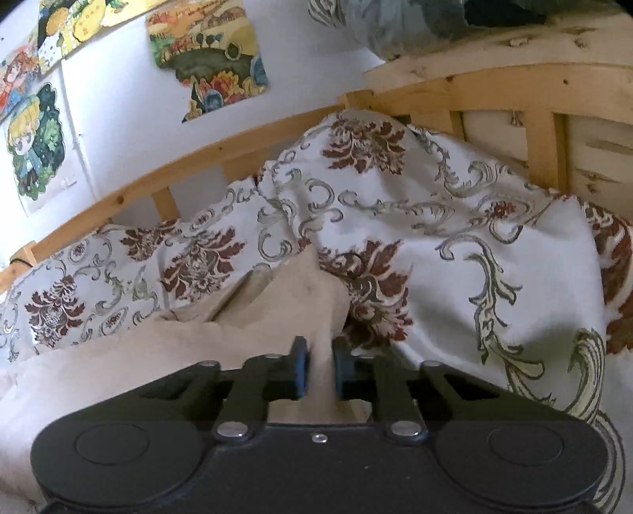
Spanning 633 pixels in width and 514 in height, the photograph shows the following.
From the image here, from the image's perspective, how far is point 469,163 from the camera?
1.099 feet

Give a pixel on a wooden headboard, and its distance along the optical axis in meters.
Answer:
(533, 103), 0.223 meters

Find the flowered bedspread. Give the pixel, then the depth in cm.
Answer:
(454, 237), 21.2 cm

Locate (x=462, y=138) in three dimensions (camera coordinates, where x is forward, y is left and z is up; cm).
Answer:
(38.6, -22.4, 20.8)

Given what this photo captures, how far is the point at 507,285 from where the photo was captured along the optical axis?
151 mm

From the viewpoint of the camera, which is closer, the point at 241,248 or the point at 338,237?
the point at 338,237

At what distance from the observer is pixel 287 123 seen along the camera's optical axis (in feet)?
2.07

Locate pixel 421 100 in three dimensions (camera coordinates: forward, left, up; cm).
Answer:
(42.7, -17.8, 30.0)

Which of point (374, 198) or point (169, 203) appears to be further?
point (169, 203)

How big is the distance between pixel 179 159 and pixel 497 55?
2.186 ft

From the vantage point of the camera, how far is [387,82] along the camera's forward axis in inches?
21.11

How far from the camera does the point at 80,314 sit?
449 mm

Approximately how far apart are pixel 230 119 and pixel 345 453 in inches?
30.37

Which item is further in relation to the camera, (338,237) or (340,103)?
(340,103)

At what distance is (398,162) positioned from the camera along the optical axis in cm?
43.3

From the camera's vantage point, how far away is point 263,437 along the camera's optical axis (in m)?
0.05

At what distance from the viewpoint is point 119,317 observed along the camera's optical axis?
1.358 feet

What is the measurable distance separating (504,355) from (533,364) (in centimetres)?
2.0

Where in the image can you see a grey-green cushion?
(395, 23)

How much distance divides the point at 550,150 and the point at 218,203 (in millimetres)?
633
